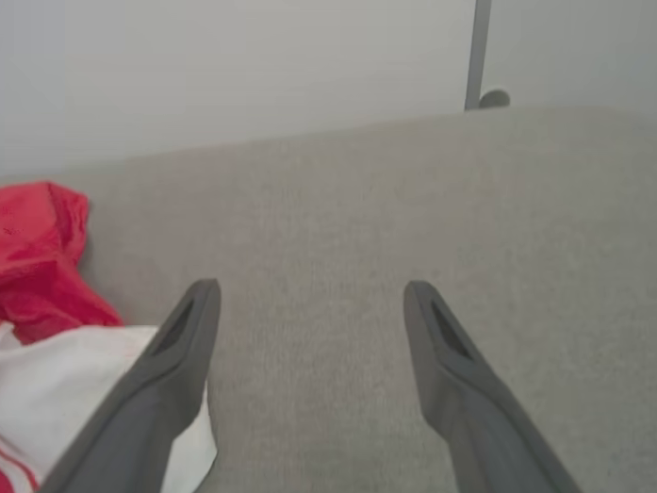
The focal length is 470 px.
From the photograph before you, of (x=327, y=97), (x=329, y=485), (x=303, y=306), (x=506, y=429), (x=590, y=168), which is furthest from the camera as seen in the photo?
(x=327, y=97)

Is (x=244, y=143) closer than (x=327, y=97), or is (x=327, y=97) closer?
(x=244, y=143)

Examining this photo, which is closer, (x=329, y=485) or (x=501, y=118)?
(x=329, y=485)

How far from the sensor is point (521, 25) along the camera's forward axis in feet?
1.869

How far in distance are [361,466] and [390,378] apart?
0.046m

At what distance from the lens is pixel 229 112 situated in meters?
0.585

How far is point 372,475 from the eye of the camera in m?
0.225

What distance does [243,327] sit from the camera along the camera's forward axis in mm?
278

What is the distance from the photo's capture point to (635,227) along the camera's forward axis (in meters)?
0.318

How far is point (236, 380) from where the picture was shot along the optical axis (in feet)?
0.844

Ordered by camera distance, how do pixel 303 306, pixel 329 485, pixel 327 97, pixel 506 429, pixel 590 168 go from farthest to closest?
1. pixel 327 97
2. pixel 590 168
3. pixel 303 306
4. pixel 329 485
5. pixel 506 429

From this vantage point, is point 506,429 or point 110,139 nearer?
point 506,429

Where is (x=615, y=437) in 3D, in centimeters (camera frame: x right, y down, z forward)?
(13.3, 8.9, 22.8)

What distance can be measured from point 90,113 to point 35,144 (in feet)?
0.307

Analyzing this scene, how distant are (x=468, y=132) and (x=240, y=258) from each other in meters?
0.231

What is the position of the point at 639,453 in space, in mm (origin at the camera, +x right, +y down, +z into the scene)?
(141, 94, 223)

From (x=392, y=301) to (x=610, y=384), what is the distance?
116mm

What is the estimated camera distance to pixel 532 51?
1.955 ft

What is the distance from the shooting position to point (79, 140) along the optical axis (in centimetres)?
58.5

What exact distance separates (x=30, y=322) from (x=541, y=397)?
0.852 ft

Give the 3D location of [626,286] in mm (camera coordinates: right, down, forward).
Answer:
(175, 23, 285)

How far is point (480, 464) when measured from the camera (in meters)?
0.073

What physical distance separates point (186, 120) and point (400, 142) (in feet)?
1.030
